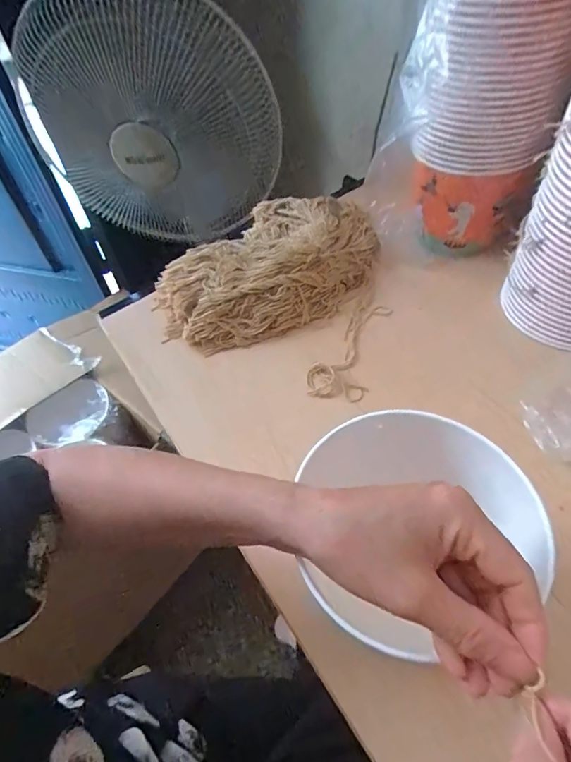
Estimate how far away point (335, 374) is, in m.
0.55
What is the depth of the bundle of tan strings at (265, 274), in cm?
62.2
